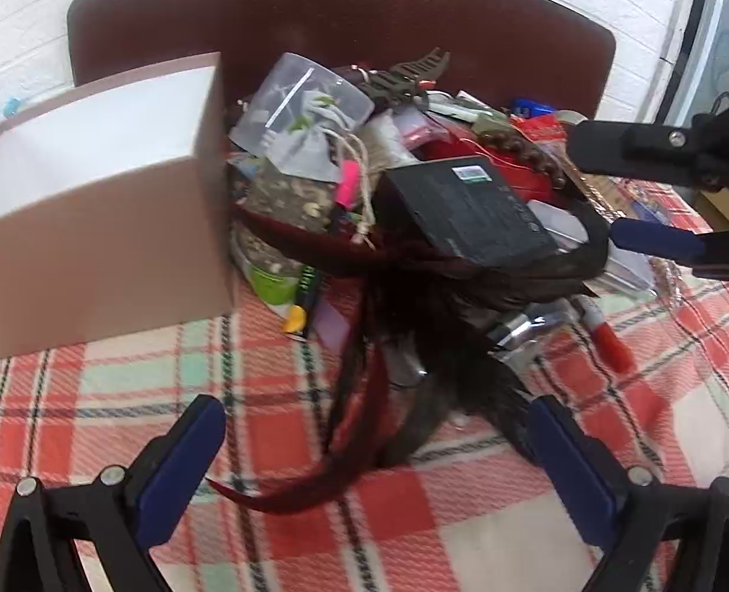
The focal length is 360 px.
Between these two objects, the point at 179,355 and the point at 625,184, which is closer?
the point at 179,355

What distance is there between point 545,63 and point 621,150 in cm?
52.1

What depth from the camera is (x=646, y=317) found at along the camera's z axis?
0.259 m

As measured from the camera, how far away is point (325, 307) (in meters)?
0.233

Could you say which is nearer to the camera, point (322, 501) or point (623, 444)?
point (322, 501)

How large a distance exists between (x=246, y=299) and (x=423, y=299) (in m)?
0.119

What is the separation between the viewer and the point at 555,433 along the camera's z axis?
8.5cm

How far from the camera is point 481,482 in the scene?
166 millimetres

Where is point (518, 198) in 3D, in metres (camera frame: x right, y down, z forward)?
(0.113, -0.072, 0.244)

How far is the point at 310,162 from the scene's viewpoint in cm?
18.8

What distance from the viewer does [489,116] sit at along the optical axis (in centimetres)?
32.2

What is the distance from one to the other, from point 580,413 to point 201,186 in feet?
0.838

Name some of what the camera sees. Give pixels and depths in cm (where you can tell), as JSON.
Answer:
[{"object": "plaid-clothed counter", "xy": [436, 558], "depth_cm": 13.7}, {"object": "white cardboard box", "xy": [72, 205]}]

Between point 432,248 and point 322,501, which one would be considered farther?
point 432,248

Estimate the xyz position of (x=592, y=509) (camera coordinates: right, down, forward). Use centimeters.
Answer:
(5.1, 4.9, 5.9)

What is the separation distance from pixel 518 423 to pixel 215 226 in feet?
0.658

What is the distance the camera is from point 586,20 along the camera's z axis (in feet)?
1.210

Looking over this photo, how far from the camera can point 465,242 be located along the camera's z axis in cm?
20.9
